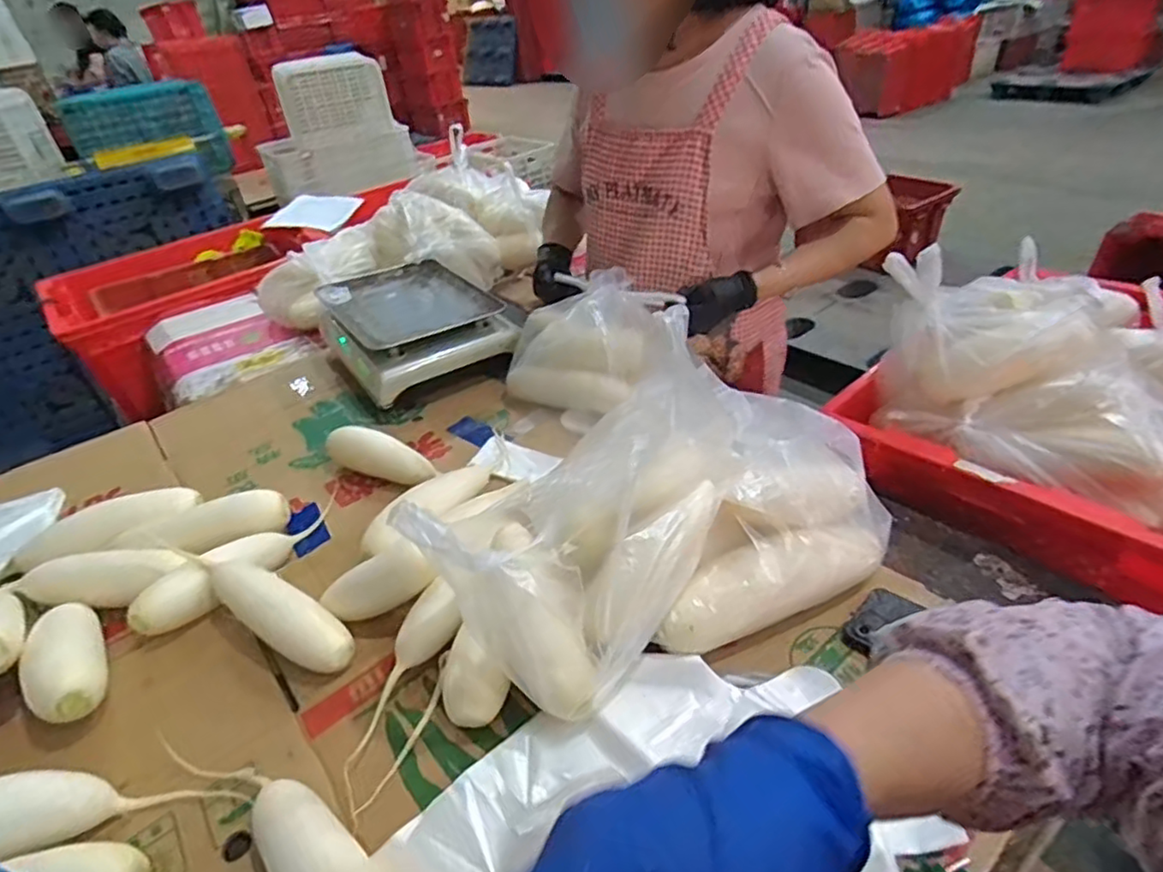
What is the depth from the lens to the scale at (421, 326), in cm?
112.1
